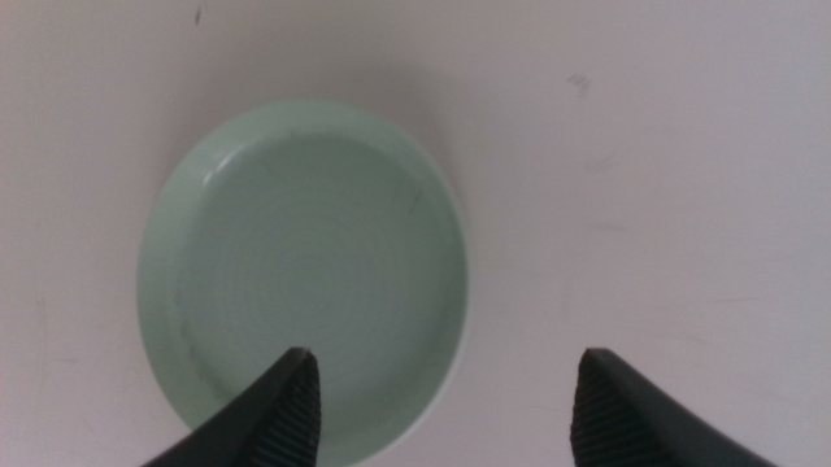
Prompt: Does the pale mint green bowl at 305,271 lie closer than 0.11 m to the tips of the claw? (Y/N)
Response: N

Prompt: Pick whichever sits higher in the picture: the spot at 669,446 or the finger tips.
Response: the finger tips

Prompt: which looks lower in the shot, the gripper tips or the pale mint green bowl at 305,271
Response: the gripper tips

